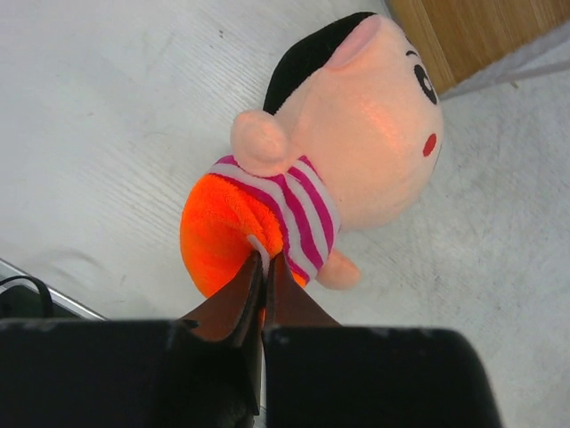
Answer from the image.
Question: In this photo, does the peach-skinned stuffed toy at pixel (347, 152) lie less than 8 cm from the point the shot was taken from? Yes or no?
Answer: no

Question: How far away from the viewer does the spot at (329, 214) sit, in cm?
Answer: 15.6 cm

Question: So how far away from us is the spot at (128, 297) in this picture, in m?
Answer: 0.276 m

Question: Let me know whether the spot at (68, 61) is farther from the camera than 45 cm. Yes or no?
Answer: no

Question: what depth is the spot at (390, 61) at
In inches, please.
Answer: 6.1 in

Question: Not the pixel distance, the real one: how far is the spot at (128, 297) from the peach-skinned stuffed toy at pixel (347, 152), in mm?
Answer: 215 mm

